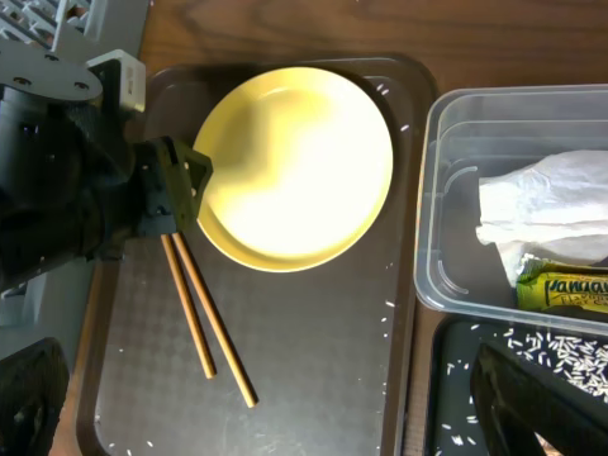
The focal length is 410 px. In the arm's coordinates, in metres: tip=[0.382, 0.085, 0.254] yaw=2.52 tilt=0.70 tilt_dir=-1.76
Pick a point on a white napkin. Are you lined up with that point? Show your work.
White napkin: pixel (580, 207)
Where the gripper would land, going straight down: (369, 328)
Gap right in the picture: about 0.145 m
Gap up in the picture: about 0.084 m
Picture right, in the arm's axes = (cos(yaw), sin(yaw)) = (cos(2.52), sin(2.52)) = (-0.813, 0.582)
Picture up, in the arm's axes = (-sin(yaw), cos(yaw)) = (-0.582, -0.813)
Move = gap right * picture right + gap up * picture up = 0.145 * (-0.813, 0.582) + 0.084 * (-0.582, -0.813) = (-0.167, 0.016) m
Target = tip + move = (0.382, 0.085) + (-0.167, 0.016) = (0.215, 0.101) m
Length of the move = sqrt((-0.167)^2 + 0.016^2) = 0.168 m
Lined up (within 0.02 m)? 0.168 >= 0.02, so no
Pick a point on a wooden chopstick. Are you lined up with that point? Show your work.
Wooden chopstick: pixel (179, 278)
Where the gripper would land, going straight down: (369, 328)
Gap right in the picture: about -0.175 m
Gap up in the picture: about 0.044 m
Picture right, in the arm's axes = (cos(yaw), sin(yaw)) = (cos(2.52), sin(2.52)) = (-0.813, 0.582)
Picture up, in the arm's axes = (-sin(yaw), cos(yaw)) = (-0.582, -0.813)
Move = gap right * picture right + gap up * picture up = -0.175 * (-0.813, 0.582) + 0.044 * (-0.582, -0.813) = (0.117, -0.138) m
Target = tip + move = (0.382, 0.085) + (0.117, -0.138) = (0.499, -0.053) m
Length of the move = sqrt(0.117^2 + (-0.138)^2) = 0.181 m
Lined up (within 0.02 m)? 0.181 >= 0.02, so no
